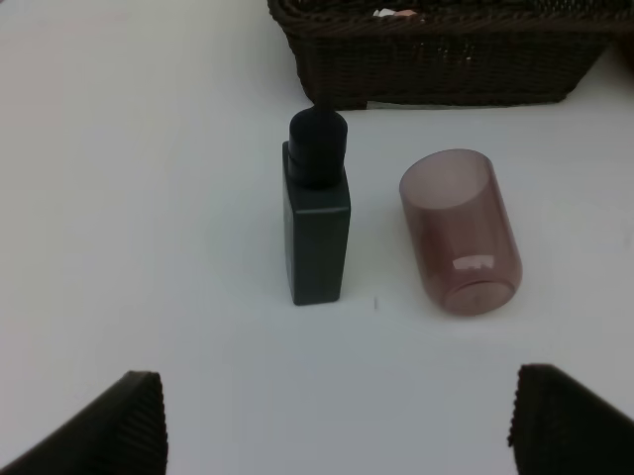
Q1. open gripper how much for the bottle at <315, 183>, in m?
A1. 0.04 meters

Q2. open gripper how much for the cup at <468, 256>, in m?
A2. 0.06 meters

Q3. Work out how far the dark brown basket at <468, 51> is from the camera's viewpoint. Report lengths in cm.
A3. 48 centimeters

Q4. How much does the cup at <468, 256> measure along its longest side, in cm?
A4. 11 centimeters

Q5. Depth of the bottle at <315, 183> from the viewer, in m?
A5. 0.32 meters

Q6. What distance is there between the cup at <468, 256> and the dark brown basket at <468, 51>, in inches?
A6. 7 inches

